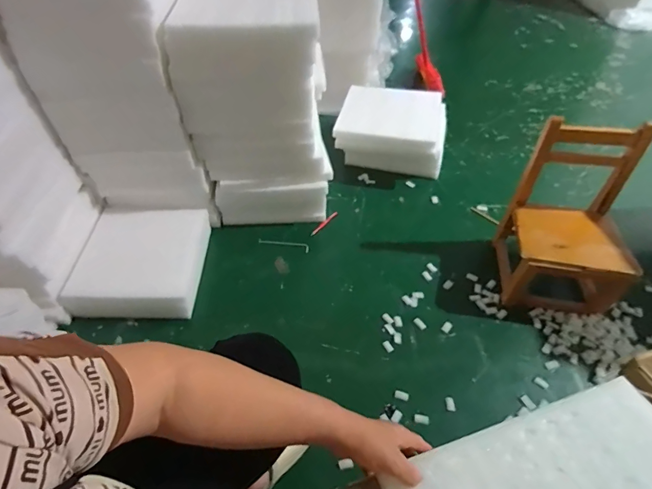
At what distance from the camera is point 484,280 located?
3.909ft

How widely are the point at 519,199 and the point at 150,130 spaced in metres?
1.016

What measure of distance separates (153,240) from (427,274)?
0.807 m

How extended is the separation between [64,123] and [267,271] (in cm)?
67.0

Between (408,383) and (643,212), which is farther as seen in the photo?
(643,212)

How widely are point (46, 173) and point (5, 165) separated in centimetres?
12.9

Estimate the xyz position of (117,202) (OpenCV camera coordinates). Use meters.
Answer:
(-0.642, -0.130, 1.171)

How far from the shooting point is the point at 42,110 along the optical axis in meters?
0.927

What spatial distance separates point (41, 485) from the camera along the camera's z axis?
0.663ft

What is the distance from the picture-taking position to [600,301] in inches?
42.89

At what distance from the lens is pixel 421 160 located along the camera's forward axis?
1.405 metres

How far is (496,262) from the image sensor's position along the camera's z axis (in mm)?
1254

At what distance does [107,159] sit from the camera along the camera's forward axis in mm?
1061

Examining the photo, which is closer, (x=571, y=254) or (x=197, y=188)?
(x=571, y=254)

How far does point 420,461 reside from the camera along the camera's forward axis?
48.5 cm

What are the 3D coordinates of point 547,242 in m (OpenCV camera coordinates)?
(0.555, -0.005, 1.079)

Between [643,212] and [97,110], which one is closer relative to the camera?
[97,110]

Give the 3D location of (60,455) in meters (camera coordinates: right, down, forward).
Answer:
(-0.161, 0.128, 0.227)

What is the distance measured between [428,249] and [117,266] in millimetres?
912

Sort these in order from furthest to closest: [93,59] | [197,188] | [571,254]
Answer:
1. [197,188]
2. [571,254]
3. [93,59]

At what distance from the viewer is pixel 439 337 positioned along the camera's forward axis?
1065mm

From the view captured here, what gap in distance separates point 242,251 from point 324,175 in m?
0.345

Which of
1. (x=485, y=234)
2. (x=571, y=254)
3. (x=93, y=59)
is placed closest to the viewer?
(x=93, y=59)
